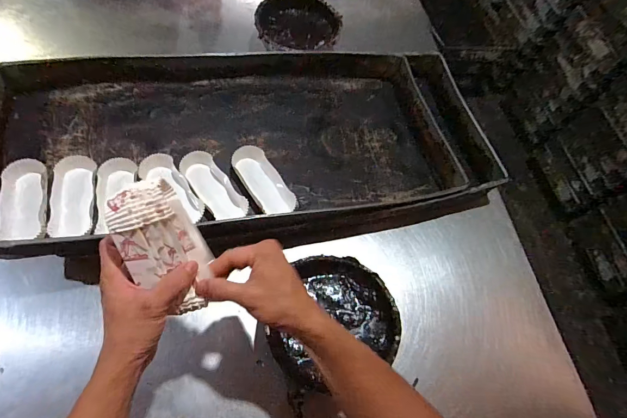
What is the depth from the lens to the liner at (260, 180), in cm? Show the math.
Edges: (239, 147), (287, 213)
Physical size across the line of sight: about 14.4 cm
Size in the image = sqrt((287 - 239)^2 + (213 - 147)^2) = 82 px
Focal length: about 350 px
Depth = focal length * physical size / size in the image = 350 * 14.4 / 82 = 61.5 cm
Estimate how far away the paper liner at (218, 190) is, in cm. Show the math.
Edges: (189, 153), (240, 218)
Physical size across the line of sight: about 14.6 cm
Size in the image = sqrt((240 - 189)^2 + (218 - 153)^2) = 83 px
Depth = focal length * physical size / size in the image = 350 * 14.6 / 83 = 61.6 cm
